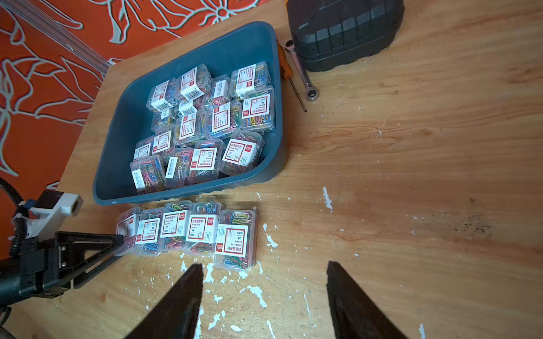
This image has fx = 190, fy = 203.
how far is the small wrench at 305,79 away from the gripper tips 28.9 cm.
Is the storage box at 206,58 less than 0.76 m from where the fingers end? Yes.
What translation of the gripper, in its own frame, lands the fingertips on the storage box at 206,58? Left by 11.5 cm / up by 9.6 cm / forward by 33.6 cm.
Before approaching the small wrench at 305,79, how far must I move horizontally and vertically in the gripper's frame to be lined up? Right by 6.2 cm / up by 6.7 cm.
